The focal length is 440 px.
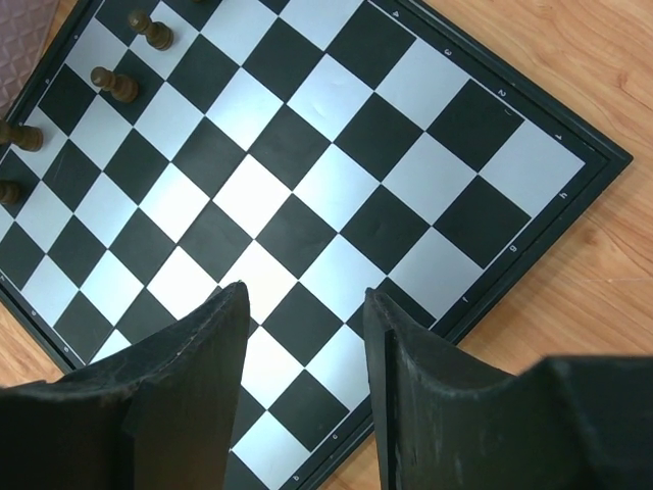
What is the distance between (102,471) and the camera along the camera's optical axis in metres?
0.057

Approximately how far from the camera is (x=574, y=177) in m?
0.216

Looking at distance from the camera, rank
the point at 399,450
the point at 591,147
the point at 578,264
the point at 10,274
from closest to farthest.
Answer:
the point at 399,450 → the point at 591,147 → the point at 578,264 → the point at 10,274

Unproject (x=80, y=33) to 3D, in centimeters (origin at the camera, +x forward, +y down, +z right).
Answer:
(28.1, -13.8, -16.1)

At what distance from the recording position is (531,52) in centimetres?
23.8

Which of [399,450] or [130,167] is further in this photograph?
[130,167]

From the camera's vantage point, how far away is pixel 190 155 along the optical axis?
264 millimetres

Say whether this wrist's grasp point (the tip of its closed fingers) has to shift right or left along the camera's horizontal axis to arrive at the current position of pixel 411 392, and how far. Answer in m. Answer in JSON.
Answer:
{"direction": "right", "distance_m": 0.021}

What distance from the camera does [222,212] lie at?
259 millimetres

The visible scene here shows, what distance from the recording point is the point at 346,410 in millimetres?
245

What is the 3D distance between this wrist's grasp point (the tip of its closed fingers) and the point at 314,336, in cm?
10.5

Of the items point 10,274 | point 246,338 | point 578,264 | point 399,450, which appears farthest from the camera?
point 10,274

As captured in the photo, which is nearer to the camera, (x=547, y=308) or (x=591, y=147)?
(x=591, y=147)

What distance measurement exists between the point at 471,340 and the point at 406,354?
0.180 m

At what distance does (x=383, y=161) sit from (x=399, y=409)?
177 millimetres

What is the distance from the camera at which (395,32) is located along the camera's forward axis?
23.4cm

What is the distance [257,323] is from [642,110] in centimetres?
23.6

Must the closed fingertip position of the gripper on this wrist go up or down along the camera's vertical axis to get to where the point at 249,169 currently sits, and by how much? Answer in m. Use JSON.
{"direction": "up", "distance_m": 0.061}

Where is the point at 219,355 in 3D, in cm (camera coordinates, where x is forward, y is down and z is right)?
(10.6, 2.7, -2.6)

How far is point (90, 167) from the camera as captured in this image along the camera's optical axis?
11.07 inches

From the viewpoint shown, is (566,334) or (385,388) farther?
(566,334)

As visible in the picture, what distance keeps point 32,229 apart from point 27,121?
7.3 centimetres

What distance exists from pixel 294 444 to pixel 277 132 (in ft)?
0.592

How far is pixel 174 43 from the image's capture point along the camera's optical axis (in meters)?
0.265

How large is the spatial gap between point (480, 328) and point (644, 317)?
0.082 m

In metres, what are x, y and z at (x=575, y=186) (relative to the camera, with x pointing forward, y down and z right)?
(0.216, -0.029, 0.123)

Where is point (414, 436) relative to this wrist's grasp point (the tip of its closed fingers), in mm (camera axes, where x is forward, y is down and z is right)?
(-84, 11, 21)
